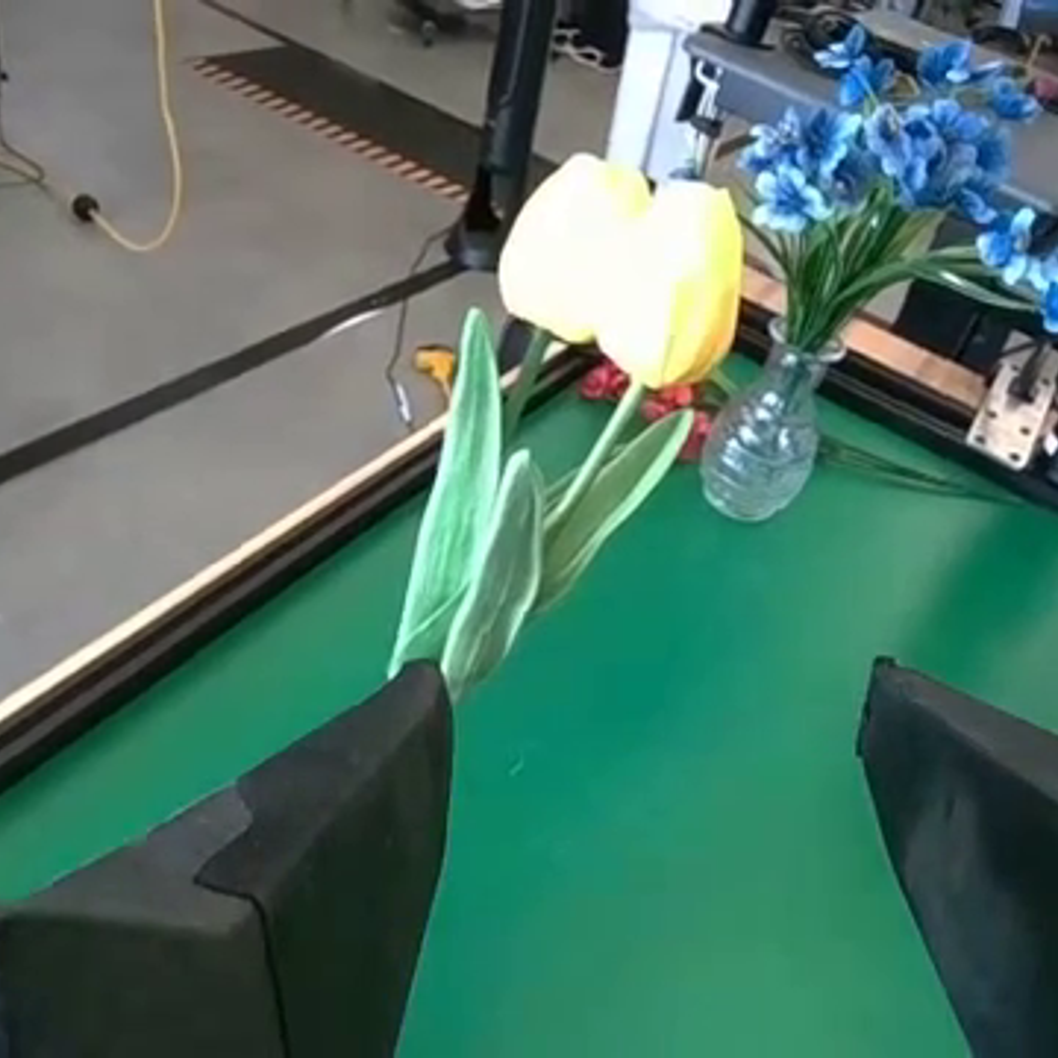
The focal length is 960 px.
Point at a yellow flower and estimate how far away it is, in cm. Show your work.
Position in the image: (586, 204)
Endpoints: (535, 321), (603, 162)
Span in the image = sqrt((603 - 535)^2 + (321 - 162)^2) = 173 px
True span ≈ 4.3 cm
Distance = focal length * true span / span in the image = 960 * 4.3 / 173 = 23.9 cm
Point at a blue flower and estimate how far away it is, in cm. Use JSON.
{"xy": [794, 204], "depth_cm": 43.5}
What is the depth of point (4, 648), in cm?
147.3
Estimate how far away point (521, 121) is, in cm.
255.7
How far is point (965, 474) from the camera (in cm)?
77.3
